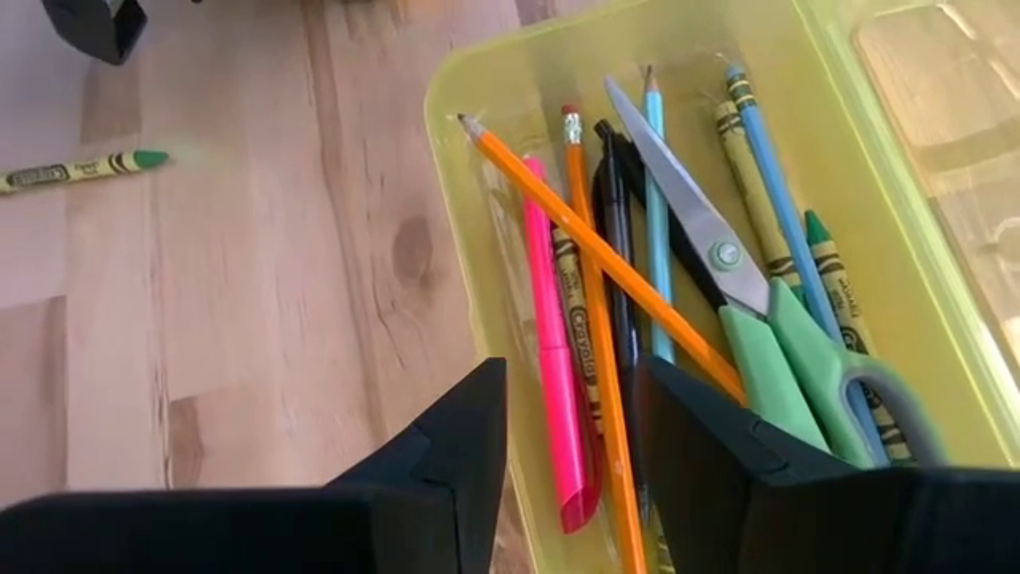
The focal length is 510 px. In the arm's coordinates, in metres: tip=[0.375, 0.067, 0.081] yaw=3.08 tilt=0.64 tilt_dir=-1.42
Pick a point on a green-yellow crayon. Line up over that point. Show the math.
Green-yellow crayon: at (118, 165)
Spot straight below the gripper: (583, 396)
Error right in the picture ~ -0.206 m
Error up in the picture ~ 0.101 m
Picture right, in the arm's axes = (cos(yaw), sin(yaw)) = (cos(3.08), sin(3.08)) = (-0.998, 0.062)
Picture up, in the arm's axes = (-sin(yaw), cos(yaw)) = (-0.062, -0.998)
Move = error right * picture right + error up * picture up = -0.206 * (-0.998, 0.062) + 0.101 * (-0.062, -0.998) = (0.199, -0.114) m
Target = tip + move = (0.375, 0.067) + (0.199, -0.114) = (0.574, -0.047) m
Distance to move = sqrt(0.199**2 + (-0.114)**2) = 0.229 m
Lined up to begin with (within 0.02 m)? 0.229 >= 0.02, so no
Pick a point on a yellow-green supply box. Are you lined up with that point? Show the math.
Yellow-green supply box: at (901, 168)
Spot straight below the gripper: (583, 396)
Error right in the picture ~ 0.109 m
Error up in the picture ~ 0.074 m
Picture right, in the arm's axes = (cos(yaw), sin(yaw)) = (cos(3.08), sin(3.08)) = (-0.998, 0.062)
Picture up, in the arm's axes = (-sin(yaw), cos(yaw)) = (-0.062, -0.998)
Move = error right * picture right + error up * picture up = 0.109 * (-0.998, 0.062) + 0.074 * (-0.062, -0.998) = (-0.113, -0.067) m
Target = tip + move = (0.375, 0.067) + (-0.113, -0.067) = (0.262, 0.000) m
Distance to move = sqrt((-0.113)**2 + (-0.067)**2) = 0.131 m
Lined up (within 0.02 m)? 0.131 >= 0.02, so no
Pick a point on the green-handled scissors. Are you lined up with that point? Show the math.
Green-handled scissors: at (794, 365)
Spot straight below the gripper: (583, 396)
Error right in the picture ~ 0.070 m
Error up in the picture ~ 0.009 m
Picture right, in the arm's axes = (cos(yaw), sin(yaw)) = (cos(3.08), sin(3.08)) = (-0.998, 0.062)
Picture up, in the arm's axes = (-sin(yaw), cos(yaw)) = (-0.062, -0.998)
Move = error right * picture right + error up * picture up = 0.070 * (-0.998, 0.062) + 0.009 * (-0.062, -0.998) = (-0.070, -0.005) m
Target = tip + move = (0.375, 0.067) + (-0.070, -0.005) = (0.305, 0.062) m
Distance to move = sqrt((-0.070)**2 + (-0.005)**2) = 0.070 m
Lined up (within 0.02 m)? 0.070 >= 0.02, so no
